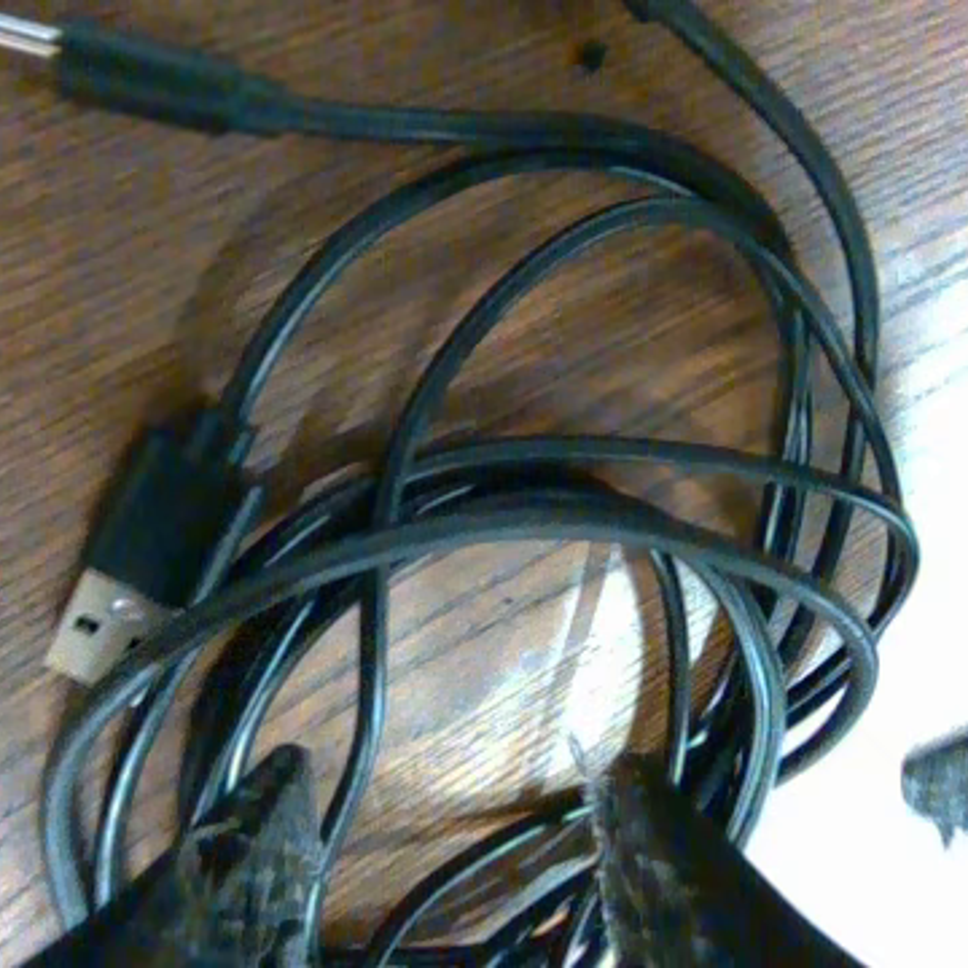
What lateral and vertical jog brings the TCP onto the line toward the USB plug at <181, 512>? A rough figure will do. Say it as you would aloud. Three centimetres to the left, then two centimetres up.
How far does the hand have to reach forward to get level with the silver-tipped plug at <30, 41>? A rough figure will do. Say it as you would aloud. Two centimetres.
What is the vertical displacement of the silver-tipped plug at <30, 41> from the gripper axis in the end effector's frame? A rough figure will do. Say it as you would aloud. Seven centimetres up.
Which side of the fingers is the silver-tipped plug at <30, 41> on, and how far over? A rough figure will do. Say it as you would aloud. Four centimetres to the left.
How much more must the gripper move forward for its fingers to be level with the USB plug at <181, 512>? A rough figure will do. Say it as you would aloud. Two centimetres.
